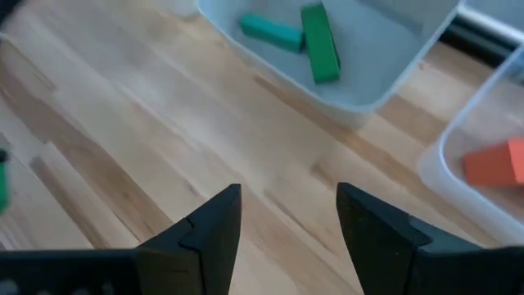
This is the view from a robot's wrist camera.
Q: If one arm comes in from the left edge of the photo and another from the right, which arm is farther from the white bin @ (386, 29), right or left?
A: Left
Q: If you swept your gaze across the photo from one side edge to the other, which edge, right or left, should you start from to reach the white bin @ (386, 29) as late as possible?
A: Left
